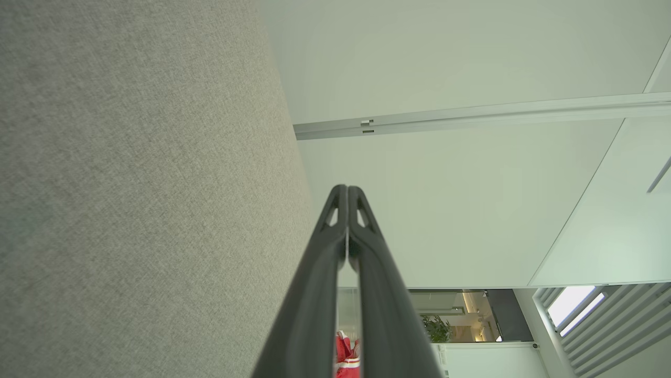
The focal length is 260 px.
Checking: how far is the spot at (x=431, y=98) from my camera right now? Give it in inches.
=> 26.6
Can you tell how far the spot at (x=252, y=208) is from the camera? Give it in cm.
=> 26.6
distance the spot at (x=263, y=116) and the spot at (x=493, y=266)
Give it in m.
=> 1.236
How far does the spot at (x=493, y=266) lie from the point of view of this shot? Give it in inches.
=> 44.5
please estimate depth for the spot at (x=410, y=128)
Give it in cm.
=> 74.7
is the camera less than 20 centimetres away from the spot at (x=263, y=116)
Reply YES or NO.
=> NO
